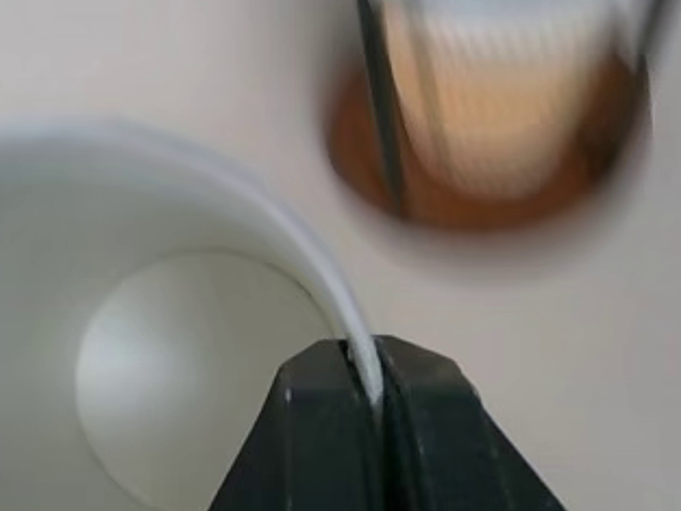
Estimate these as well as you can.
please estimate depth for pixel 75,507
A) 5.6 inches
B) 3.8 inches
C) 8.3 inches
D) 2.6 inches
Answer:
A
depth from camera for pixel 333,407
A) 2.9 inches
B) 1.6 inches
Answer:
A
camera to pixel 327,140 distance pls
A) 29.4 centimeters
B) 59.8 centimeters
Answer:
A
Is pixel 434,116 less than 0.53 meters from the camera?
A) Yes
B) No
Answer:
A
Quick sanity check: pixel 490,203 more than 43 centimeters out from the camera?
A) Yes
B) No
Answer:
B
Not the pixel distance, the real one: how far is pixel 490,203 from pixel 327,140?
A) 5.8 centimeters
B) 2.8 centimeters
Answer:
A
